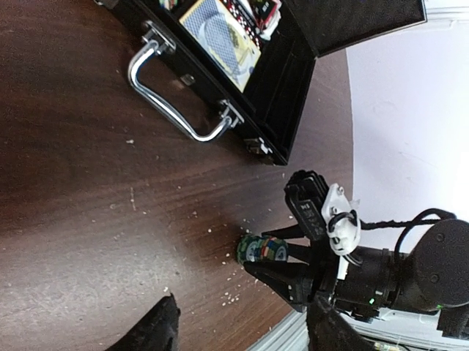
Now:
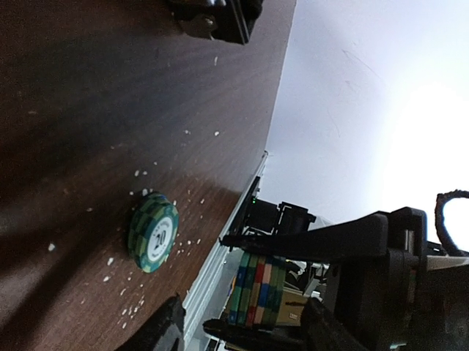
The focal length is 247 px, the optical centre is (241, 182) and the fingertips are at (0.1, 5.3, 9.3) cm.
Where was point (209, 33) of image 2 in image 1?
[272, 162]
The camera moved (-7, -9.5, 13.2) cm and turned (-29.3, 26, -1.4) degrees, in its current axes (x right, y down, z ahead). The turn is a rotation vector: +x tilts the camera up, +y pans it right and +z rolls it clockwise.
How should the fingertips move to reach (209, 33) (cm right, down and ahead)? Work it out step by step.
In image 1: (272, 162)
Lens distortion: significant, but it mostly cancels in the depth
Without the rotation = (272, 162) rotated by (29.3, -26, 1.4) degrees = (151, 7)
Parallax in x = 151 - 209 = -58 px
Pixels from centre = 151 - 241 = -90 px
Depth = (focal length * move right - pixels from centre * move ahead) / parallax = (247 * (-7) - (-90) * 13.2) / (-58) = (-1729 - (-1188)) / (-58) = -541 / (-58) = 9.3 cm
Right of the camera ≈ -1.3 cm
Down from the camera ≈ -6.5 cm
From the fingertips = (right, down, depth) - fingertips = (-1.3, -6.5, 9.3) - (0.1, 5.3, 9.3) = (-1.4, -11.8, 0.0) cm
Is that point where the fingertips would close? no
